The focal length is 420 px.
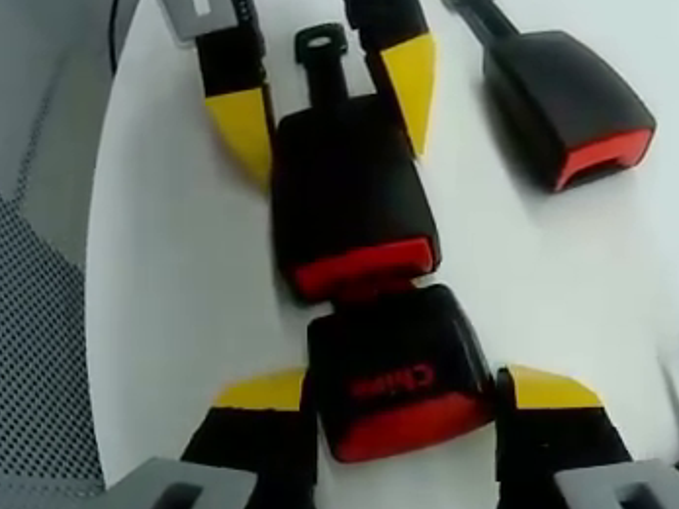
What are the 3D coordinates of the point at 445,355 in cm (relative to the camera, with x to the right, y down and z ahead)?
(2.8, 2.8, 11.0)

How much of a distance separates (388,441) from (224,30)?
134mm

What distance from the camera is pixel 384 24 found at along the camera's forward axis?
128 mm

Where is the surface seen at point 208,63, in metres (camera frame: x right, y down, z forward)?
(-0.046, -0.062, 0.124)

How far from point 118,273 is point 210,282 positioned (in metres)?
0.05

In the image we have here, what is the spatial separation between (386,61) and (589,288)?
110mm

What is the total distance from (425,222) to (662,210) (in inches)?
4.12

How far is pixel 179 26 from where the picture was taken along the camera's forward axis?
0.374 feet

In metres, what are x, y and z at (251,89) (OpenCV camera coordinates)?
(-0.031, -0.055, 0.131)

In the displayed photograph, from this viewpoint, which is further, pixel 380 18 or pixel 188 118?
pixel 188 118

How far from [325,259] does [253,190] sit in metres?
0.06

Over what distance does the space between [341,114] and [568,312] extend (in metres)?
0.11

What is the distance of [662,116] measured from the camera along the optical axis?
0.475 ft

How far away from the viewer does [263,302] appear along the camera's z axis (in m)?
0.15

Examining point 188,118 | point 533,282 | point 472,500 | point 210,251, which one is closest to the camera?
point 472,500

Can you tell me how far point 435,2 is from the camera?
0.651 ft

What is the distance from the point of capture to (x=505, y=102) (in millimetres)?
151

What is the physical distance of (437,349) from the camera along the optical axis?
0.366ft

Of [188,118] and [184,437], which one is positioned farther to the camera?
[188,118]

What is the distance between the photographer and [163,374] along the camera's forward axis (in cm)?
14.3

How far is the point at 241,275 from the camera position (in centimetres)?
15.3

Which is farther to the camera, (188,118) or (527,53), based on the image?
(188,118)

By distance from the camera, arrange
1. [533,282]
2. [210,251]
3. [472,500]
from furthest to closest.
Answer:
1. [210,251]
2. [533,282]
3. [472,500]
